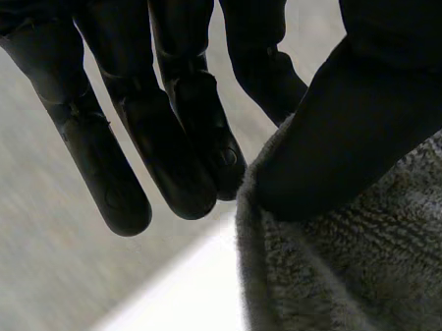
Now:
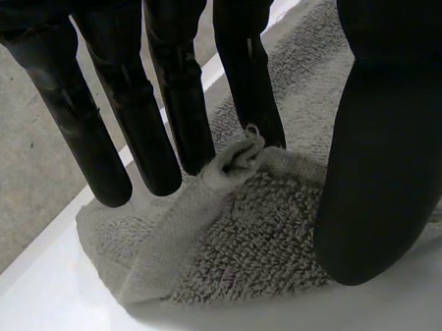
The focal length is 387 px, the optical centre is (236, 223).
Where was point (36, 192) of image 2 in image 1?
[130, 262]
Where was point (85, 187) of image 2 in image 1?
[176, 262]
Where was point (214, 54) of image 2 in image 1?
hidden
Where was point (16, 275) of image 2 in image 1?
out of view
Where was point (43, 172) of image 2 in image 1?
[140, 244]
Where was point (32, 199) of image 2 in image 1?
[125, 270]
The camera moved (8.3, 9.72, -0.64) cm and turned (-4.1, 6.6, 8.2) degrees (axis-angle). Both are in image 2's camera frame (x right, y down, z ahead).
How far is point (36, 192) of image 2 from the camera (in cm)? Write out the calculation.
In image 1: (130, 262)
Lens distortion: small
With the camera's turn undone = (130, 262) rotated by (4.1, -6.6, -8.2) degrees = (86, 254)
Parallax in y = 254 - 192 = 62 px
Pixels from centre = 254 - 223 = 31 px
Depth = (focal length * move down - pixels from centre * move ahead) / parallax = (387 * 9.72 - 31 * (-0.64)) / 62 = (3761.64 - (-19.84)) / 62 = 3781.48 / 62 = 61.0 cm
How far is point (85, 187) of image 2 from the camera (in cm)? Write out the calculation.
In image 1: (176, 262)
Lens distortion: small
With the camera's turn undone = (176, 262) rotated by (4.1, -6.6, -8.2) degrees = (134, 246)
Parallax in y = 246 - 187 = 59 px
Pixels from centre = 246 - 223 = 23 px
Depth = (focal length * move down - pixels from centre * move ahead) / parallax = (387 * 9.72 - 23 * (-0.64)) / 59 = (3761.64 - (-14.72)) / 59 = 3776.36 / 59 = 64.0 cm
